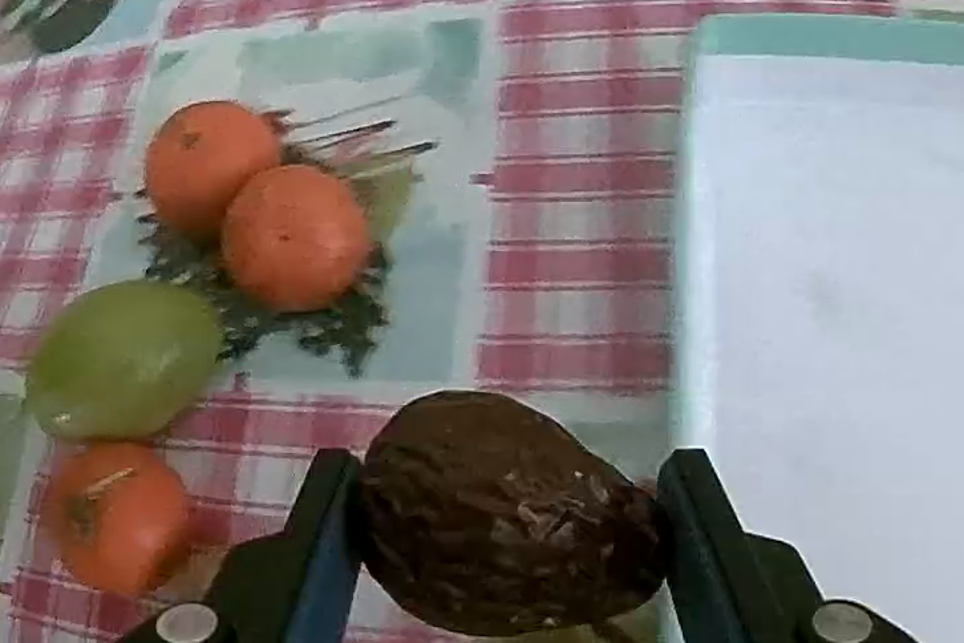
1. To slide the green fruit at (x=126, y=354) toward the orange at (x=296, y=245), which way do I push it, left or right, from the camera's view?
right
2. Cropping steadily from the left border, which object starts losing pixels first: the orange at (x=296, y=245) or the green fruit at (x=126, y=354)?
the green fruit
